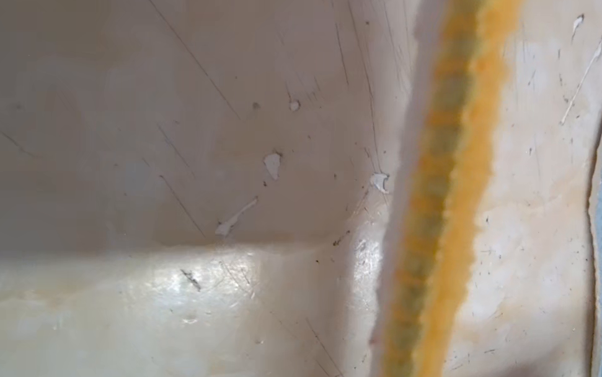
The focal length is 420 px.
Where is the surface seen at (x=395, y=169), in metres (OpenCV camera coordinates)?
(0.032, -0.006, 0.137)

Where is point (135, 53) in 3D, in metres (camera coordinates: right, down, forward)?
(-0.037, -0.029, 0.110)

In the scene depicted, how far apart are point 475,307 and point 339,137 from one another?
97 millimetres

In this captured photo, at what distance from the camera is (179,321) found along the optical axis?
0.13m

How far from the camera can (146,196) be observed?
0.12 meters

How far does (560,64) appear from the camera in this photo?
0.471 feet

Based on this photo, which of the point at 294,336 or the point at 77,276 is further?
the point at 294,336

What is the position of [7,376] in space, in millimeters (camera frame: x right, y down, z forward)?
(-76, 48, 124)

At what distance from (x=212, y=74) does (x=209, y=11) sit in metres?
0.01

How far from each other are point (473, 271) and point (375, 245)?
0.166ft

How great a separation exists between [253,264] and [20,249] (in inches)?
2.23

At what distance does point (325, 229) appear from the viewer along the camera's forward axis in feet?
0.45

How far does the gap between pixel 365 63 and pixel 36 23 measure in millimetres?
77

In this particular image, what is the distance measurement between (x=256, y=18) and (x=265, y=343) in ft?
0.31

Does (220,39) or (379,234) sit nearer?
(220,39)

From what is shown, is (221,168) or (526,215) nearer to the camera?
(221,168)

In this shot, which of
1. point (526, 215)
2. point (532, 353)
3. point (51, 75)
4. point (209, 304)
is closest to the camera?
point (51, 75)

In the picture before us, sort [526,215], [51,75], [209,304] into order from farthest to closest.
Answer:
[526,215] > [209,304] > [51,75]

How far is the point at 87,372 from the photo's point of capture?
0.13 meters

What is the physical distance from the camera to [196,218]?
4.92 inches

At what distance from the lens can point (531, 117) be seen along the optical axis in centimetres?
14.6

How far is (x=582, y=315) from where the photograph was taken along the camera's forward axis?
0.19 meters

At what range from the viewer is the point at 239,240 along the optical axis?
130 millimetres
